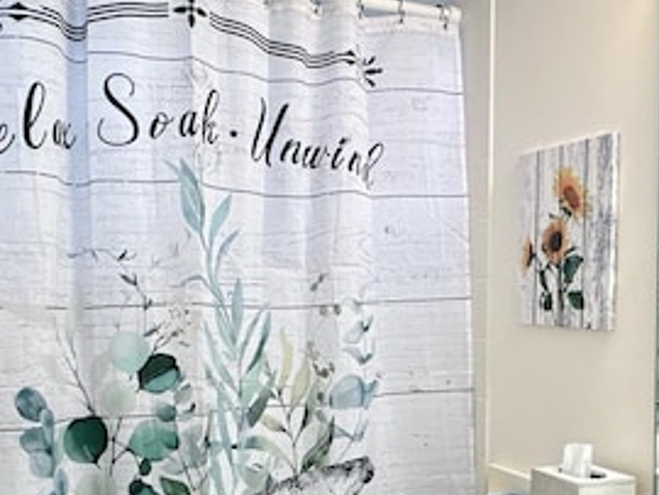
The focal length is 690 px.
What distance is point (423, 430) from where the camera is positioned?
1.83 meters

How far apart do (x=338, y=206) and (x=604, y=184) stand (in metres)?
0.63

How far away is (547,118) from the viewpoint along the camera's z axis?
1.65 m

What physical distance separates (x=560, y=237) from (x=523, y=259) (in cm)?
14

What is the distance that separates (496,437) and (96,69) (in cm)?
132

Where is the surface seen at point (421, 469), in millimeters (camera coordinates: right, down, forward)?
(252, 611, 1818)

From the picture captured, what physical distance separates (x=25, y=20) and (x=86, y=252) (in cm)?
49

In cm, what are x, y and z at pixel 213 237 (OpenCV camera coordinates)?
(-27, -1, 165)

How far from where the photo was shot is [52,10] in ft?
5.18

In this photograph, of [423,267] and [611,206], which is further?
[423,267]

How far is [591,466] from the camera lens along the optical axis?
1.36m

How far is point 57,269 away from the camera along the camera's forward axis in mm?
1537

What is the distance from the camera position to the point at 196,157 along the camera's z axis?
1.63 metres

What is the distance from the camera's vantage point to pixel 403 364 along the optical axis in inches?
72.2

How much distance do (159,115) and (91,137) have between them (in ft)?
0.52

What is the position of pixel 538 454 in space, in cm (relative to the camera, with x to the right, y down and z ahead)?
(51, 51, 161)

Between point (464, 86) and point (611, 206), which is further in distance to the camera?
point (464, 86)

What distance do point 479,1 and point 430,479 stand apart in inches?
50.6

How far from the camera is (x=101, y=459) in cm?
154

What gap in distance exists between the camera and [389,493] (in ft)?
5.83

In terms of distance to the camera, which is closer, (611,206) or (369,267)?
(611,206)
